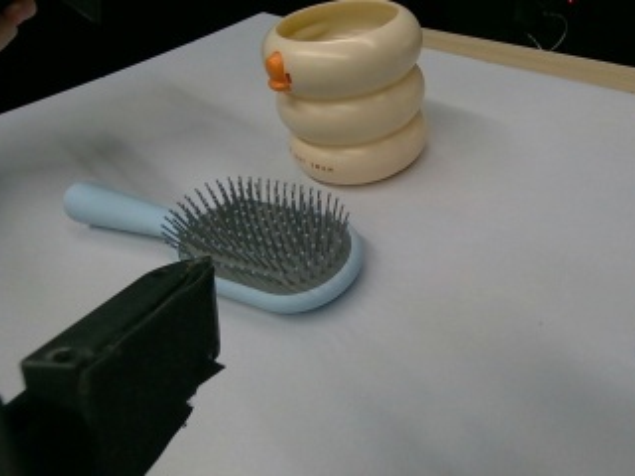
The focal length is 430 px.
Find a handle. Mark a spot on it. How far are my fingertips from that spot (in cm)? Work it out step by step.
Where the fingertips would meet: pixel (418, 263), depth ≈ 11.2 cm
Handle: pixel (102, 207), depth ≈ 28.8 cm
Forward = object depth − fingertip depth = 28.8 − 11.2 = 17.6 cm
Right of the fingertips ≈ -19.8 cm
Down from the fingertips ≈ -2.7 cm
Distance = √(forward² + right² + down²) = √(17.6² + (-19.8)² + (-2.7)²) = 26.6 cm
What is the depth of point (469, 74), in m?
0.415
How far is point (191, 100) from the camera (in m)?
0.449
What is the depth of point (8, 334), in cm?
24.8
